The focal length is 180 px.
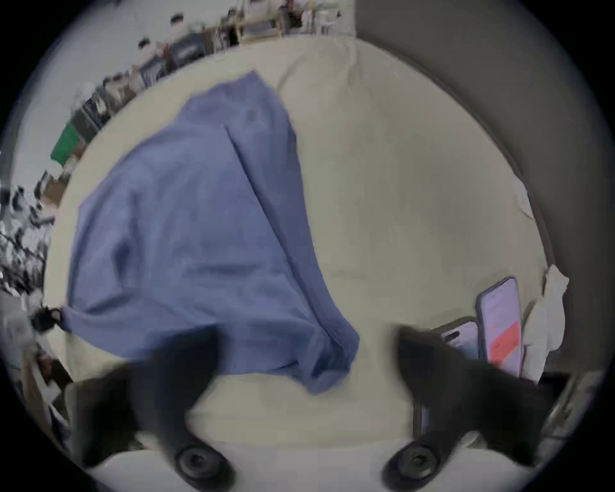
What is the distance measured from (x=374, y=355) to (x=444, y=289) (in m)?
0.088

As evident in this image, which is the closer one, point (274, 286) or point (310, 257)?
point (310, 257)

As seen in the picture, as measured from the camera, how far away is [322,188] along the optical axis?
0.570ft

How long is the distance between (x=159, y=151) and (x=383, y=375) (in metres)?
0.421

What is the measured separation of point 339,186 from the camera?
0.173m

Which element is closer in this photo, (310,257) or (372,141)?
(310,257)

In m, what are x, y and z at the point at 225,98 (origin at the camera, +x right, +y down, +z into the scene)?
(-0.150, -0.270, 0.238)

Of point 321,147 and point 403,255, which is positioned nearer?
point 403,255

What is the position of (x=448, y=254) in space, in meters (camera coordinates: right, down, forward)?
(0.139, 0.008, 0.144)

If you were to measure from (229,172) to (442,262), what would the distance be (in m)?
0.279

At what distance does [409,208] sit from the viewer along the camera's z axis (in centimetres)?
16.1

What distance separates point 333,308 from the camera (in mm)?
143

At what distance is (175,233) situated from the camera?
0.687ft

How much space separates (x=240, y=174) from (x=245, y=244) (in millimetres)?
100

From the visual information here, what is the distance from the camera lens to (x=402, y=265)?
14.7 cm

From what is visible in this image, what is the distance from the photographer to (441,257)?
14.4 cm

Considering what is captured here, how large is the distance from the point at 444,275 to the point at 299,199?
0.519ft

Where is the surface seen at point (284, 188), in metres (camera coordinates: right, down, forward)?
(-0.023, -0.059, 0.180)

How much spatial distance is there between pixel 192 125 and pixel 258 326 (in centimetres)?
33.3

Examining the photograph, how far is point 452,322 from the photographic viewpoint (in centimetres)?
12.4

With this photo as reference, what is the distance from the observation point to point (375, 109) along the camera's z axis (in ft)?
0.687
